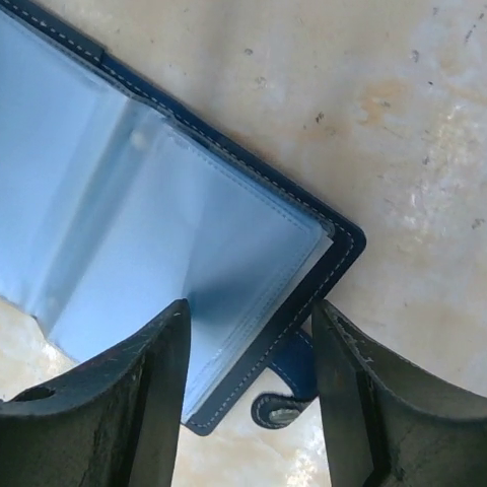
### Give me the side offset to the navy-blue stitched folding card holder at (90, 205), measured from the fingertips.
To line the gripper up with the navy-blue stitched folding card holder at (90, 205), it needs to move 0.055 meters left.

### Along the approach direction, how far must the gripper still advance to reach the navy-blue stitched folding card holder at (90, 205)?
The forward offset of the navy-blue stitched folding card holder at (90, 205) from the gripper's fingertips along the approach axis is 0.027 meters.

